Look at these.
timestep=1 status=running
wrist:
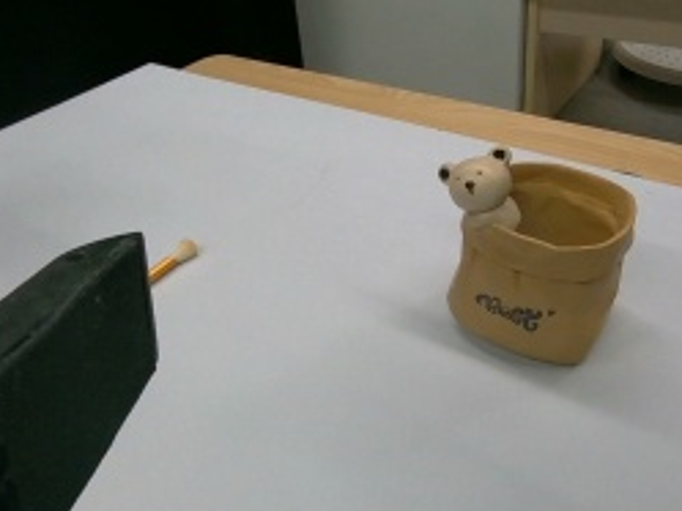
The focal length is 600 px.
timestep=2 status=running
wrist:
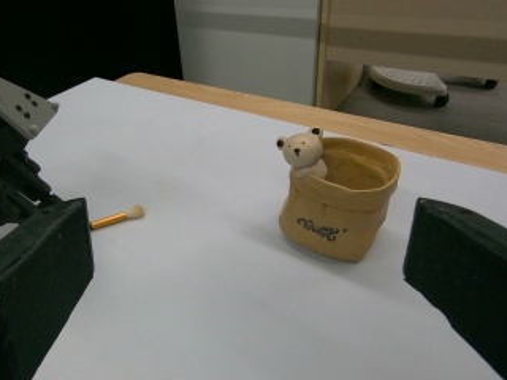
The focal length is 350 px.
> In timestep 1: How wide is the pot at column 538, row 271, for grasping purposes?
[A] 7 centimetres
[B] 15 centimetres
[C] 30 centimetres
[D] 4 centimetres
A
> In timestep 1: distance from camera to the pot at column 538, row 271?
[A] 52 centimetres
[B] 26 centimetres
B
